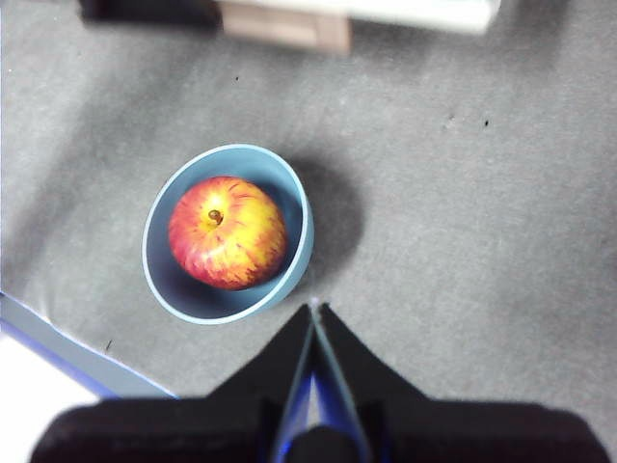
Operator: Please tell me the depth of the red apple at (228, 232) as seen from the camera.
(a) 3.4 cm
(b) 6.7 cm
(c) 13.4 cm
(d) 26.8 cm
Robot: (d)
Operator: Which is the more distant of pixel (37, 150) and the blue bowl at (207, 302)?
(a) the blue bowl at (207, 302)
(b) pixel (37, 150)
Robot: (b)
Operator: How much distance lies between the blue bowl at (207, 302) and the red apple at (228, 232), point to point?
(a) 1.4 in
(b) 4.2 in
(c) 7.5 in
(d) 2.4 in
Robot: (d)
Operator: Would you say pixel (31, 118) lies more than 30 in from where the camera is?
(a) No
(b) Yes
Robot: (a)
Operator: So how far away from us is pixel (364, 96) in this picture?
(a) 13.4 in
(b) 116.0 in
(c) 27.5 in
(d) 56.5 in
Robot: (a)
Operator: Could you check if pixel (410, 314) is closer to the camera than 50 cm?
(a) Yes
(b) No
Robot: (a)
